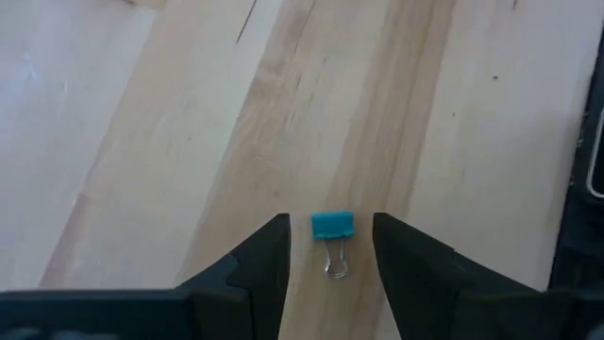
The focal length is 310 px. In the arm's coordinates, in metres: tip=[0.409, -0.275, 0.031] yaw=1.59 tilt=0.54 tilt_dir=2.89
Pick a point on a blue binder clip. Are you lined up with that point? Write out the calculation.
Blue binder clip: pixel (332, 225)
Spot straight below the gripper: (328, 226)
Error right in the image ≈ 0.002 m
Error up in the image ≈ 0.000 m
Image right, in the arm's axes = (cos(yaw), sin(yaw)) = (cos(1.59), sin(1.59)) = (-0.019, 1.000)
Image up, in the arm's axes = (-sin(yaw), cos(yaw)) = (-1.000, -0.019)
Move = error right · image right + error up · image up = 0.002 · (-0.019, 1.000) + 0.000 · (-1.000, -0.019) = (0.000, 0.002) m
New position = tip + move = (0.409, -0.275) + (0.000, 0.002) = (0.409, -0.273) m
Distance to move = √(0.000² + 0.002²) = 0.002 m
Lined up (within 0.02 m)? 0.002 < 0.02, so yes
